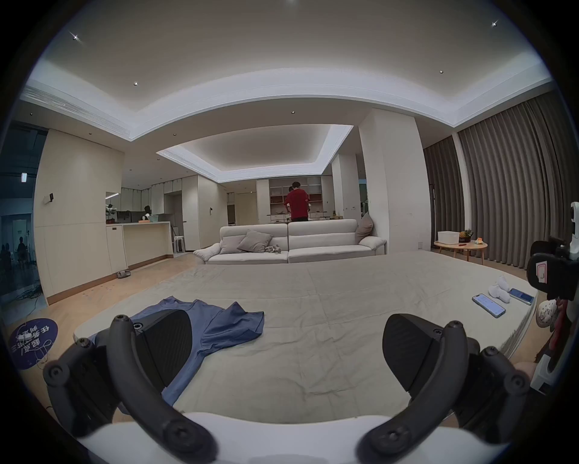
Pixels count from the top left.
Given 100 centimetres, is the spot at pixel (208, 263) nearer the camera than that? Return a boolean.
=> False
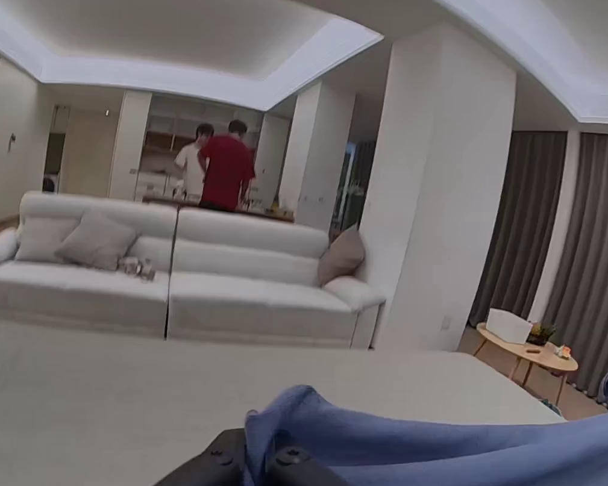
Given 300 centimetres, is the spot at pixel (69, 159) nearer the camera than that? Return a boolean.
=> False
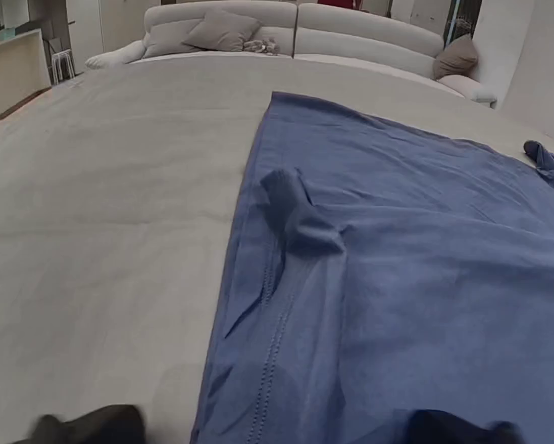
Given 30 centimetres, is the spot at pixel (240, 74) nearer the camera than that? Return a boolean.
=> False
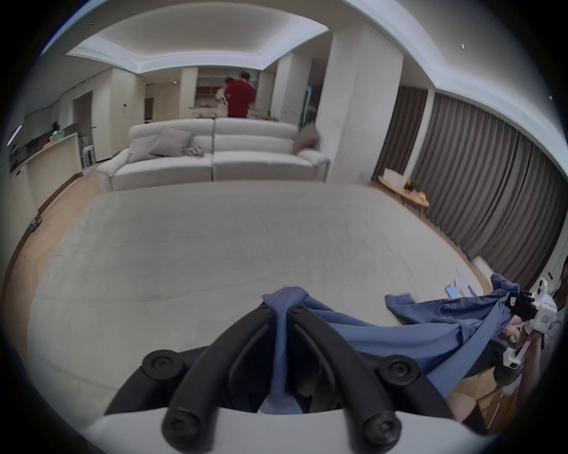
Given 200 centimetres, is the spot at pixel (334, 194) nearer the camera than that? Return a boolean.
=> True
